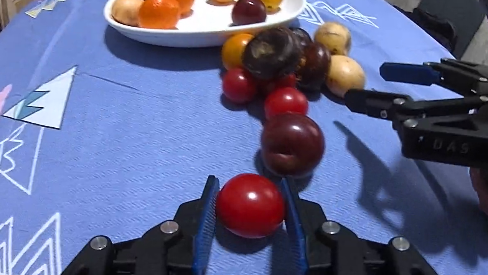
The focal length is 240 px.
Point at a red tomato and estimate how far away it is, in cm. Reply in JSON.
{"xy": [249, 204], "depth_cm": 9.8}
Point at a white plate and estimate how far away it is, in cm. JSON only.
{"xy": [210, 34], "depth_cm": 18.6}
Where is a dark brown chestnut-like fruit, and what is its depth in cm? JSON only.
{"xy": [272, 54], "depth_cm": 15.1}
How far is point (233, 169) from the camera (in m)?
0.149
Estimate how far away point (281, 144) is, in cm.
12.9
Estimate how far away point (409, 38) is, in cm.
32.4
